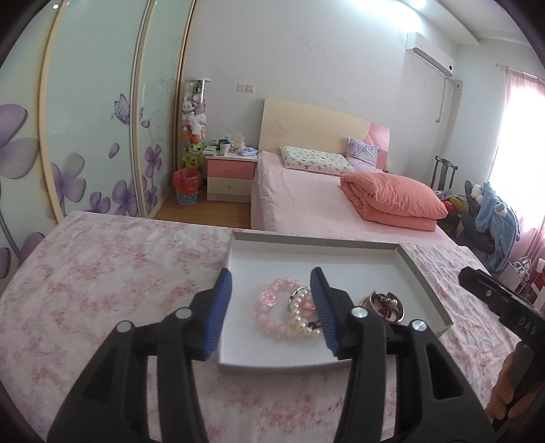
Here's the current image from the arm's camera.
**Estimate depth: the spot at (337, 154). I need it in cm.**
It's roughly 200.9 centimeters from the lens.

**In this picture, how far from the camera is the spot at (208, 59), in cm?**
152.2 centimeters from the camera.

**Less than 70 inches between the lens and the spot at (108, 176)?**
Yes

